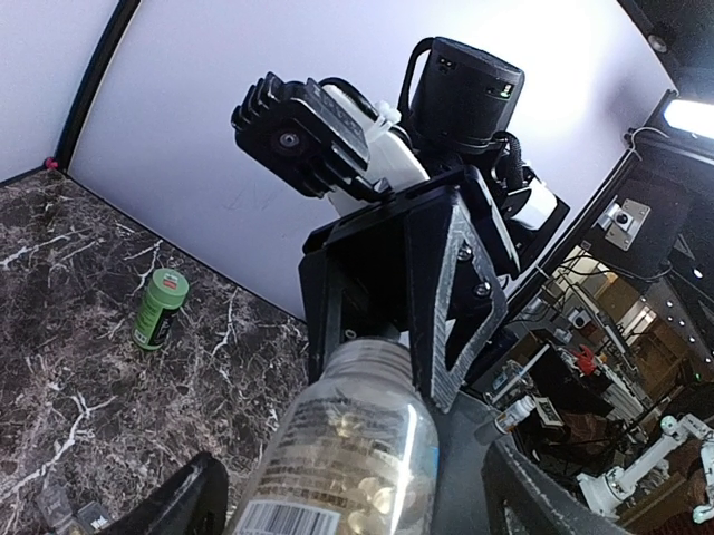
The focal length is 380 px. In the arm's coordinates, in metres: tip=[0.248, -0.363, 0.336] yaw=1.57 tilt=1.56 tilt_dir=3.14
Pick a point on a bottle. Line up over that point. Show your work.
Bottle: pixel (348, 467)
Going straight down, the gripper lands at: (356, 472)
Error right in the picture: about -0.007 m
Error up in the picture: about -0.004 m
Picture right, in the arm's axes = (cos(yaw), sin(yaw)) = (cos(1.57), sin(1.57)) = (0.001, 1.000)
Picture up, in the arm's axes = (-sin(yaw), cos(yaw)) = (-1.000, 0.001)
Move = error right * picture right + error up * picture up = -0.007 * (0.001, 1.000) + (-0.004) * (-1.000, 0.001) = (0.004, -0.007) m
New position = tip + move = (0.248, -0.363) + (0.004, -0.007) = (0.252, -0.370) m
Distance to move = sqrt(0.004^2 + (-0.007)^2) = 0.008 m
Lined up to begin with (within 0.02 m)? 0.008 < 0.02, so yes
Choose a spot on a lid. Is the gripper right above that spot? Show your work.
Lid: pixel (170, 284)
Going straight down, the gripper lands at: (356, 472)
Error right in the picture: about -0.125 m
Error up in the picture: about 0.322 m
Picture right, in the arm's axes = (cos(yaw), sin(yaw)) = (cos(1.57), sin(1.57)) = (0.001, 1.000)
Picture up, in the arm's axes = (-sin(yaw), cos(yaw)) = (-1.000, 0.001)
Move = error right * picture right + error up * picture up = -0.125 * (0.001, 1.000) + 0.322 * (-1.000, 0.001) = (-0.322, -0.125) m
New position = tip + move = (0.248, -0.363) + (-0.322, -0.125) = (-0.074, -0.488) m
Distance to move = sqrt((-0.322)^2 + (-0.125)^2) = 0.345 m
Lined up (within 0.02 m)? 0.345 >= 0.02, so no
